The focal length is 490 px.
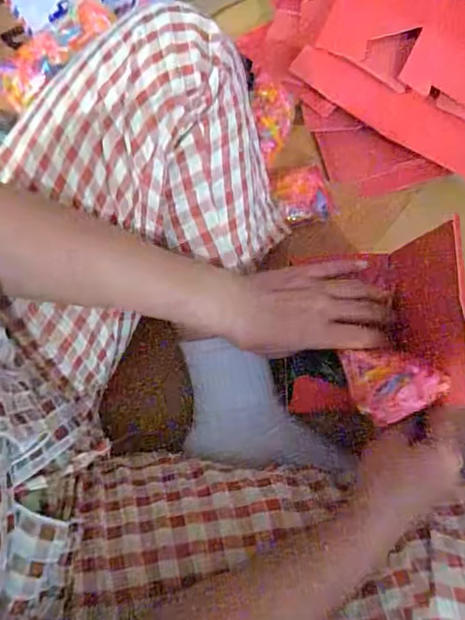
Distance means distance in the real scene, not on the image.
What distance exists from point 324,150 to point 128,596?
480 mm

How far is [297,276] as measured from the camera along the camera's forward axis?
425mm

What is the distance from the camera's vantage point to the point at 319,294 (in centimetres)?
41.4

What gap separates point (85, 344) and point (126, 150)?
170 mm

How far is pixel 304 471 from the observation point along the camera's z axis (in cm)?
41.9

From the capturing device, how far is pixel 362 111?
21.28 inches

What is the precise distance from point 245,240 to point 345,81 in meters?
0.237

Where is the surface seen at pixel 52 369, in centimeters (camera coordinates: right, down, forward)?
(-15.1, 4.9, 42.9)

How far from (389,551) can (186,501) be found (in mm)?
156

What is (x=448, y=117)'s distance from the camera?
51.8cm

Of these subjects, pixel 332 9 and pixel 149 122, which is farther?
pixel 332 9

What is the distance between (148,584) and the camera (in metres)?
0.358

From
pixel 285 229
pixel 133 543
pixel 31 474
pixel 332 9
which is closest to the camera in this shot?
pixel 31 474

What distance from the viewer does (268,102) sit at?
0.548 metres

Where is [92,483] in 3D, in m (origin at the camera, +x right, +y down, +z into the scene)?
(-0.113, 0.141, 0.417)

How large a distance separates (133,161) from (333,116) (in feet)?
0.885

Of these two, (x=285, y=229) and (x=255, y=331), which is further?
(x=285, y=229)

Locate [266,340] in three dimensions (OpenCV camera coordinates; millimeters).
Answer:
(28, 25, 408)

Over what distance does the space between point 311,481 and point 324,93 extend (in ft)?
1.351

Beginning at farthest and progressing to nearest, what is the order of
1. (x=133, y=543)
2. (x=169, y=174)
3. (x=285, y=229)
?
(x=285, y=229) > (x=169, y=174) > (x=133, y=543)

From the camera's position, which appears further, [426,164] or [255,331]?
[426,164]

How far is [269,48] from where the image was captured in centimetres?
58.1

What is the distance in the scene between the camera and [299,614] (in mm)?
340
